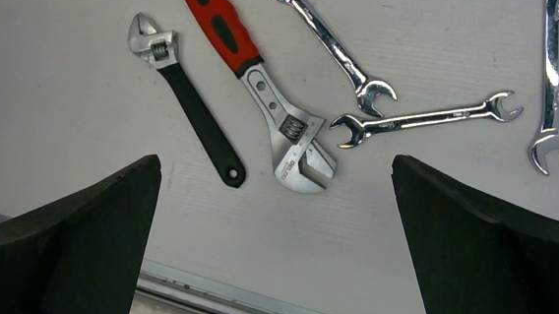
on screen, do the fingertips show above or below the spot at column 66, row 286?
above
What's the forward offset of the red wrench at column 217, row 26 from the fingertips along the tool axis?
8 in
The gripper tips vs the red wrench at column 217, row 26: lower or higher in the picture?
lower
